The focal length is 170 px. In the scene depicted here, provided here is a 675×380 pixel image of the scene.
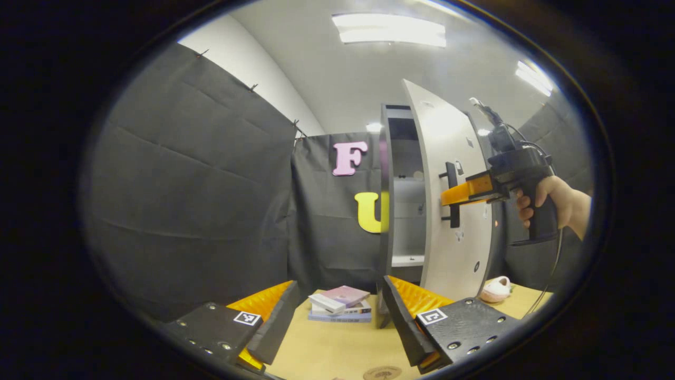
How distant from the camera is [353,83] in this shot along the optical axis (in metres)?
2.11

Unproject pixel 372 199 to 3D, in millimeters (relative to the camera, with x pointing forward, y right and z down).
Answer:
(1191, 251, 67)

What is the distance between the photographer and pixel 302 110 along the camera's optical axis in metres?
2.42

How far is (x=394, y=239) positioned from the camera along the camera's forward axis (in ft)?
2.44

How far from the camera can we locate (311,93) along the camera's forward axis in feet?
7.88

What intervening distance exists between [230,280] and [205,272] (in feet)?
0.55

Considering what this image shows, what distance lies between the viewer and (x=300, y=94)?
2417 mm

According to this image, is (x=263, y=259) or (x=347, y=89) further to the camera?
(x=347, y=89)

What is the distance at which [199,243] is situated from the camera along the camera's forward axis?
1.771ft

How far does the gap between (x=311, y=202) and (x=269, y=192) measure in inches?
12.92

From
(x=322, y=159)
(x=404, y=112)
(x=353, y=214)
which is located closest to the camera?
(x=404, y=112)

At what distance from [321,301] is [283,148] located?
4.109 ft

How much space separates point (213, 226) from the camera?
0.64 m

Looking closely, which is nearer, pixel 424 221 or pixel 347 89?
pixel 424 221

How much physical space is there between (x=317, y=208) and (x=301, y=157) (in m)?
0.56

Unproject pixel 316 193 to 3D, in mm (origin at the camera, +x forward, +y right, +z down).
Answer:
(1280, -157, 16)

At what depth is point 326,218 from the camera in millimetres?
1175

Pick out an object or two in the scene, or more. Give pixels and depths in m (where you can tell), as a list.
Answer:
- pink slipper-like toy (495, 289)
- cabinet (406, 200): 0.784 m
- table (327, 353)
- handle (455, 217)
- round coaster (382, 373)
